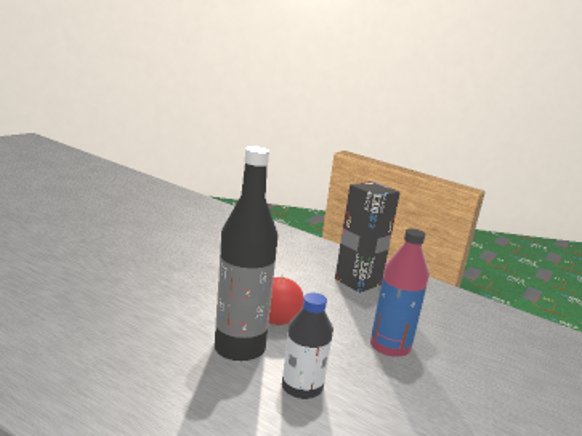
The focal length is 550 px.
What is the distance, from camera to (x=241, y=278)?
0.743m

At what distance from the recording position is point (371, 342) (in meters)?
0.861

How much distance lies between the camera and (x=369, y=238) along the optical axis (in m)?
0.984

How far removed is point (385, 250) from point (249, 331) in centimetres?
36.6

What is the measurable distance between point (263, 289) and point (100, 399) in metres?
0.243

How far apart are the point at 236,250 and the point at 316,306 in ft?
0.430

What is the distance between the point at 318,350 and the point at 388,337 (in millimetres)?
175

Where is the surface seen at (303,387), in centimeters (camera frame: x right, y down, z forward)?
(1.7, 22.7, 71.5)

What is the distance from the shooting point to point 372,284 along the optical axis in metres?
1.044

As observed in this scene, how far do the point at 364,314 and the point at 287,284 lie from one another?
16.9 centimetres

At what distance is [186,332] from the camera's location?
84.6 centimetres

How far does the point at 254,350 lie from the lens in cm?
79.1

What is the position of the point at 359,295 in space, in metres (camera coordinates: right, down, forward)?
(0.130, 0.149, 1.014)

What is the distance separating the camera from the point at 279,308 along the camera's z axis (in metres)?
0.850

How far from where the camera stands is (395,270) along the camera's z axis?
797 millimetres

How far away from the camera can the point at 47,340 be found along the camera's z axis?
796 millimetres

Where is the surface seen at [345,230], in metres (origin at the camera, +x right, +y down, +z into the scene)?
(0.104, 0.025, 1.026)
